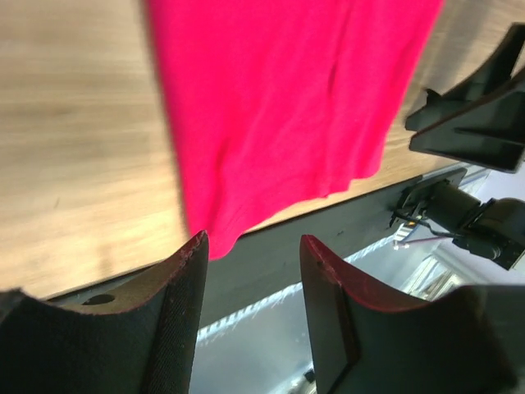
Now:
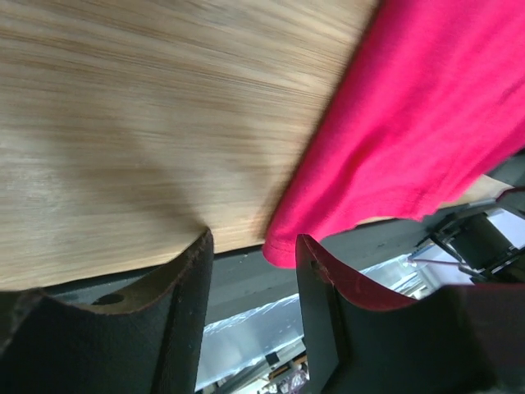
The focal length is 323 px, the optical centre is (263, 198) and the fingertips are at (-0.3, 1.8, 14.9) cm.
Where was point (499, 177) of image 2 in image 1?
[415, 148]
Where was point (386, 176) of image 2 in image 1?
[269, 171]
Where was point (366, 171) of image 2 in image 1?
[236, 172]
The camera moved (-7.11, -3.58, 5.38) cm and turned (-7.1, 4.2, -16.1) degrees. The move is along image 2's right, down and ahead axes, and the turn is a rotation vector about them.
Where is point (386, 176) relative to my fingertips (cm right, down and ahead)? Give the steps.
In image 1: (269, 171)
Lens distortion: small
With the camera's turn undone = (269, 171) rotated by (7.1, -4.2, 16.1) degrees = (259, 130)
Parallax in x = 259 - 386 = -127 px
Pixels from centre = 259 - 263 = -4 px
Depth = (focal length · move right - pixels from centre · move ahead) / parallax = (323 · (-7.11) - (-4) · 5.38) / (-127) = (-2296.53 - (-21.52)) / (-127) = -2275.01 / (-127) = 17.9 cm
Right of the camera = (x - centre x) · depth / focal length = (386 - 263) · 17.9 / 323 = 6.8 cm
Down from the camera = (y - centre y) · depth / focal length = (176 - 198) · 17.9 / 323 = -1.2 cm
Offset = (right, down, depth) - fingertips = (6.8, -1.2, 17.9) - (-0.3, 1.8, 14.9) = (7.1, -3.0, 3.0) cm
Between the fingers? no
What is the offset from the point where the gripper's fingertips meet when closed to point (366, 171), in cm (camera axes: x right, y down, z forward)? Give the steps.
In image 1: (236, 172)
Lens distortion: small
With the camera's turn undone = (236, 172) rotated by (7.1, -4.2, 16.1) degrees = (226, 121)
Parallax in x = 226 - 366 = -140 px
Pixels from centre = 226 - 263 = -37 px
Depth = (focal length · move right - pixels from centre · move ahead) / parallax = (323 · (-7.11) - (-37) · 5.38) / (-140) = (-2296.53 - (-199.06)) / (-140) = -2097.47 / (-140) = 15.0 cm
Right of the camera = (x - centre x) · depth / focal length = (366 - 263) · 15.0 / 323 = 4.8 cm
Down from the camera = (y - centre y) · depth / focal length = (171 - 198) · 15.0 / 323 = -1.3 cm
Offset = (right, down, depth) - fingertips = (4.8, -1.3, 15.0) - (-0.3, 1.8, 14.9) = (5.1, -3.1, 0.1) cm
Between the fingers? no
